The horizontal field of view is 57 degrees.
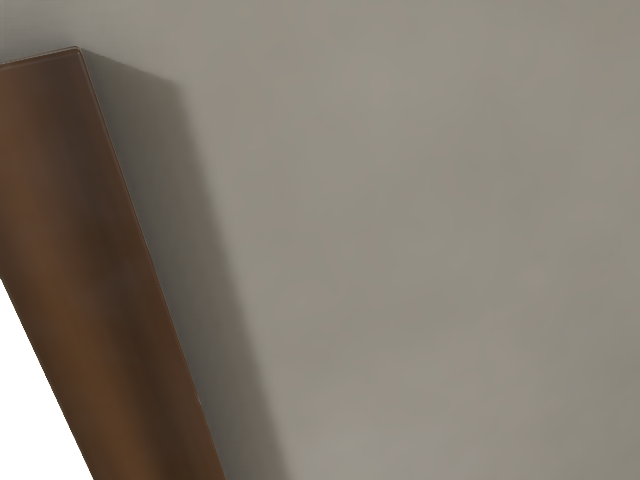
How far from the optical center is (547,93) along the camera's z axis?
318 mm

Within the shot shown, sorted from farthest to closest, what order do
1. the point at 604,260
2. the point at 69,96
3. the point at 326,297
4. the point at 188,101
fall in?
the point at 604,260 > the point at 326,297 > the point at 188,101 > the point at 69,96

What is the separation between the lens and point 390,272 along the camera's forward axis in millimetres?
316

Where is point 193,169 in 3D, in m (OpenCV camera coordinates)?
(-0.056, -0.031, 0.259)

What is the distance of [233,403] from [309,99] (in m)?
0.16

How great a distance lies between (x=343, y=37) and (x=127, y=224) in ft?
0.43

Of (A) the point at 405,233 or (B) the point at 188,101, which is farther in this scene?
(A) the point at 405,233

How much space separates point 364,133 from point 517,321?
6.48 inches

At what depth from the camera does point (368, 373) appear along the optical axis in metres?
0.33

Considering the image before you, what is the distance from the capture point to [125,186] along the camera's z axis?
208 mm

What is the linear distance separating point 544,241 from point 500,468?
165 millimetres

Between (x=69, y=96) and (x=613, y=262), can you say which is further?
(x=613, y=262)

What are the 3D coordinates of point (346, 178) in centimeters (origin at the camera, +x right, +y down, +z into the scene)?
(1.3, -3.0, 28.9)

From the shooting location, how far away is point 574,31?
0.31 meters

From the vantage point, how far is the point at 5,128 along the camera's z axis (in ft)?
0.61

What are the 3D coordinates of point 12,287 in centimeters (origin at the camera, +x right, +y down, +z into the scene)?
(-10.7, 1.7, 20.3)

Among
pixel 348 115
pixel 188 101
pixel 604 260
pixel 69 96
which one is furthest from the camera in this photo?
pixel 604 260

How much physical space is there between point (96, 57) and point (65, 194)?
6.4 centimetres

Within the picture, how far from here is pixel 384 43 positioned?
27.4cm

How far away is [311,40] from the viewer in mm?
261

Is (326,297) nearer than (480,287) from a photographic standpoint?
Yes

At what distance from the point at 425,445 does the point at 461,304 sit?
0.10 m

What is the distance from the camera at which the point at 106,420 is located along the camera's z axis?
0.762 feet
